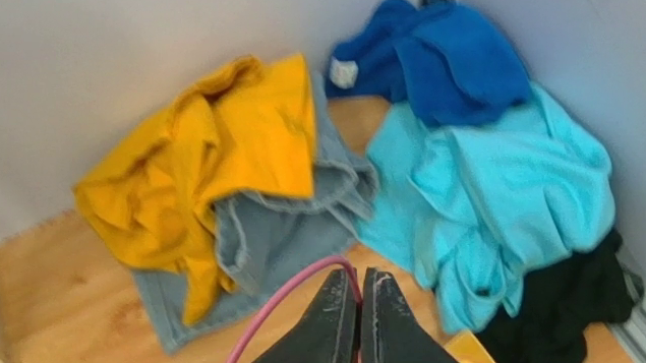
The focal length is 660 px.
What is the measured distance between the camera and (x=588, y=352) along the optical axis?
52.9 cm

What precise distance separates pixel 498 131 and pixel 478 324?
0.16m

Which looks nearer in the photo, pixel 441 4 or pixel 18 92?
pixel 18 92

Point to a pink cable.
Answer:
(294, 284)

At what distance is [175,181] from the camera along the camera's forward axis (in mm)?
523

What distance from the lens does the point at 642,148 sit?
1.630 feet

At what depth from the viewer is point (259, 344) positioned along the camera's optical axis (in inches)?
22.96

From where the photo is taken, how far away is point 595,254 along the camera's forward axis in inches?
21.76

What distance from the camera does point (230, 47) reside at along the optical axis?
647 millimetres

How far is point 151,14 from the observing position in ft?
1.91

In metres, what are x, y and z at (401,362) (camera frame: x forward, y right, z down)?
(0.089, 0.011, 0.025)

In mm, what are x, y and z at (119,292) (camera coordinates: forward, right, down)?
(636, -194, 107)

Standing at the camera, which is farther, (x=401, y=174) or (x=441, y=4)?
(x=441, y=4)

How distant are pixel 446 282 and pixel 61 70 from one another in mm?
377

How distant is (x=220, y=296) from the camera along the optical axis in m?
0.59

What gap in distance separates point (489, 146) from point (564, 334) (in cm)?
16.6

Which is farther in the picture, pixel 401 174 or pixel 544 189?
pixel 401 174

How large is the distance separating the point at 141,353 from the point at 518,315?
33.6 cm
